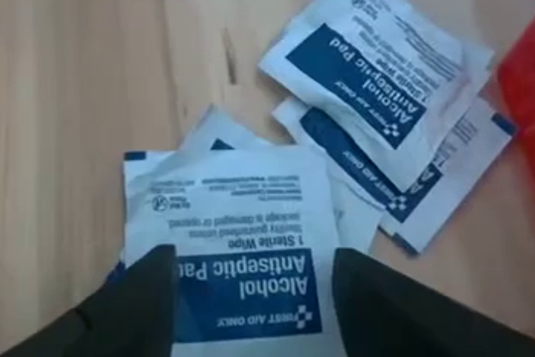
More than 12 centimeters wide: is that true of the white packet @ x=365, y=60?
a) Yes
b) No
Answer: b) No
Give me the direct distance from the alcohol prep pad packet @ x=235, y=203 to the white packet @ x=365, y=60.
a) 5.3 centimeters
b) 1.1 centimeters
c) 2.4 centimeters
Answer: a) 5.3 centimeters
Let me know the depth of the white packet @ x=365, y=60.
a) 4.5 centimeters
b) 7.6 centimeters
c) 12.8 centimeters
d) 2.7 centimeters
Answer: c) 12.8 centimeters
